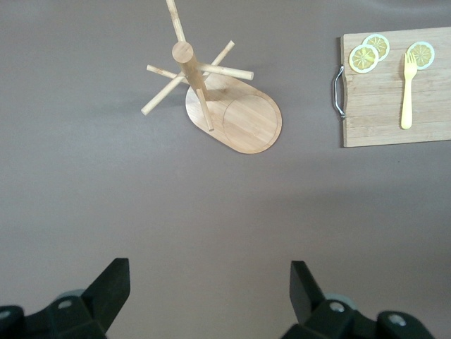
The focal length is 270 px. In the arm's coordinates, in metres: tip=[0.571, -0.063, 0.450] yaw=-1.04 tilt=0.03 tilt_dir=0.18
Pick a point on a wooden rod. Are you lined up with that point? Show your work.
Wooden rod: pixel (199, 92)
Where the gripper would land: (221, 187)
Error right in the image ≈ -0.031 m
Error up in the image ≈ 0.180 m
Image right, in the arm's axes = (cos(yaw), sin(yaw)) = (cos(-1.04), sin(-1.04)) = (0.506, -0.862)
Image up, in the arm's axes = (-sin(yaw), cos(yaw)) = (0.862, 0.506)
Move = error right × image right + error up × image up = -0.031 × (0.506, -0.862) + 0.180 × (0.862, 0.506) = (0.139, 0.118) m
Goal = tip + move = (0.571, -0.063) + (0.139, 0.118) = (0.710, 0.055) m
Length of the move = √(0.139² + 0.118²) = 0.182 m
Lined up (within 0.02 m)? 0.182 ≥ 0.02, so no
